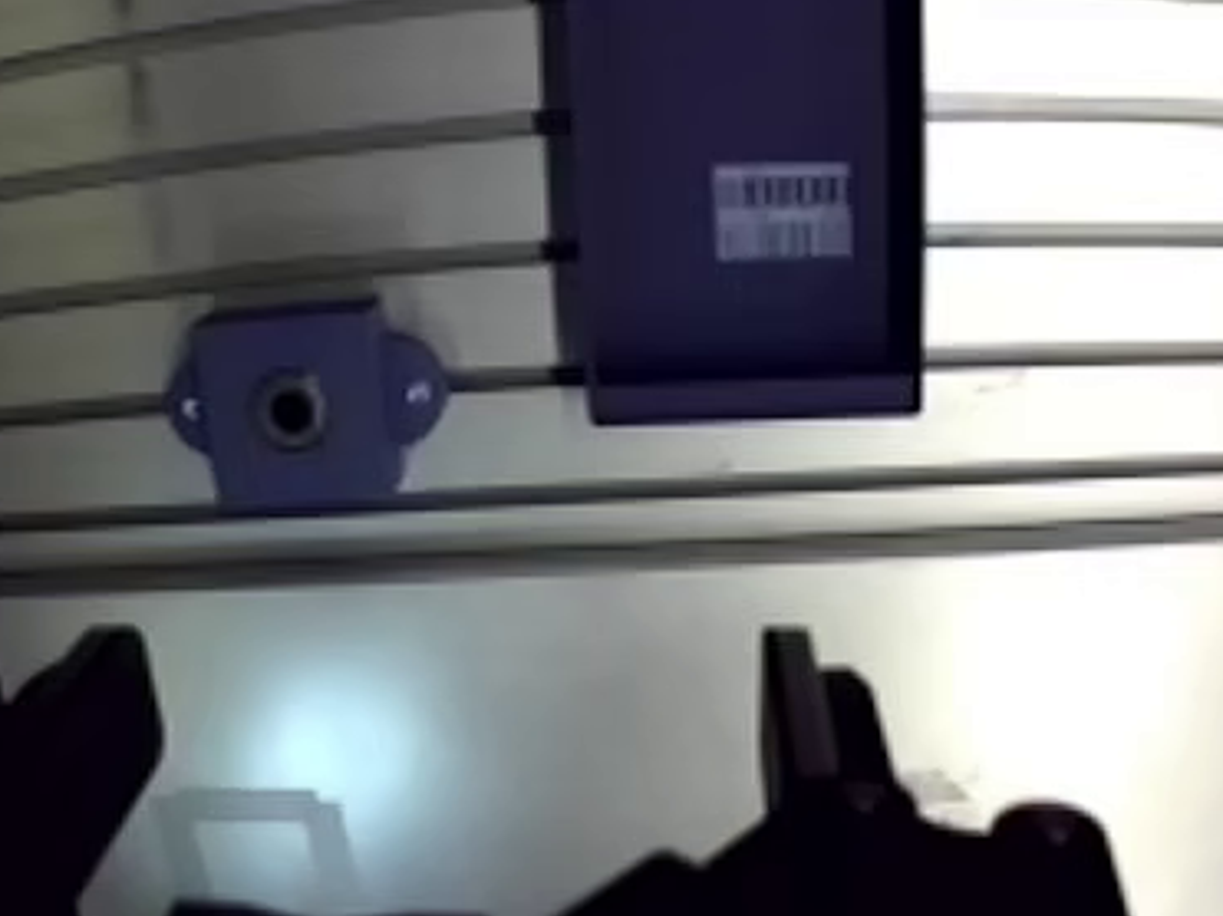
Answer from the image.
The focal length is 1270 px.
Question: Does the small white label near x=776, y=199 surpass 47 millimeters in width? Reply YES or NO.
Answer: NO

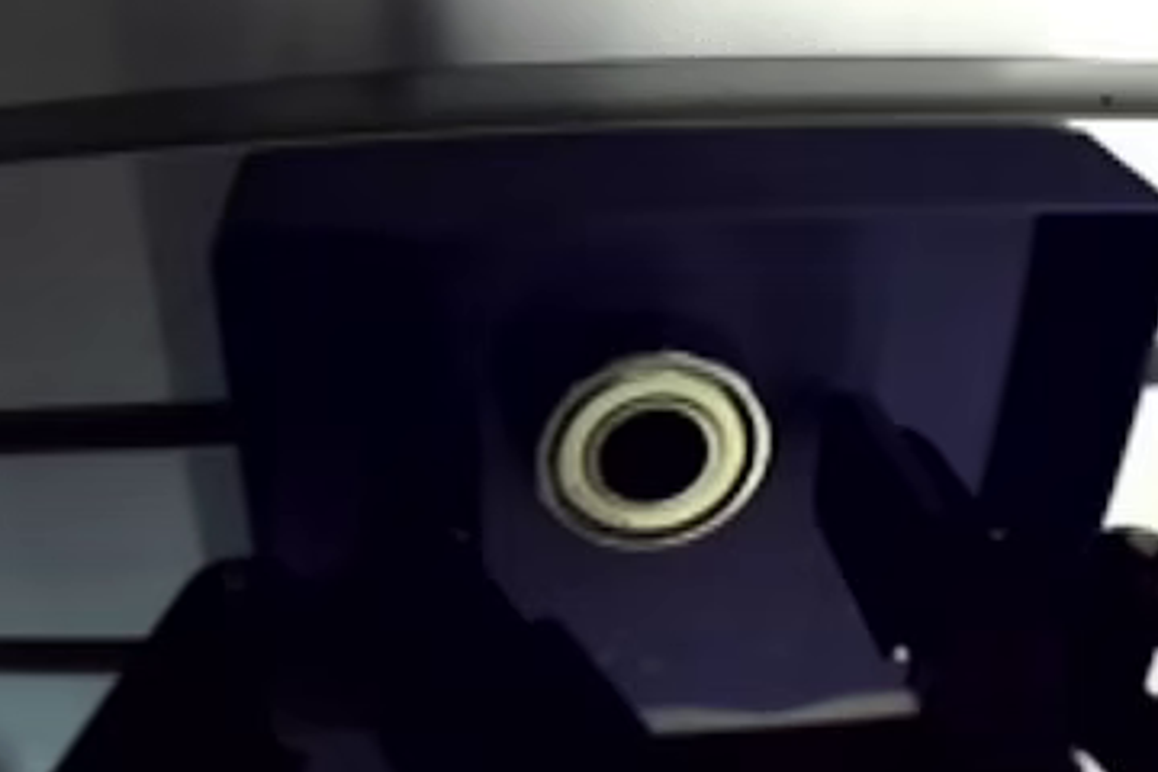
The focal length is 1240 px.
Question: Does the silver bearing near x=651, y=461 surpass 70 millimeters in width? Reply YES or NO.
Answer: NO

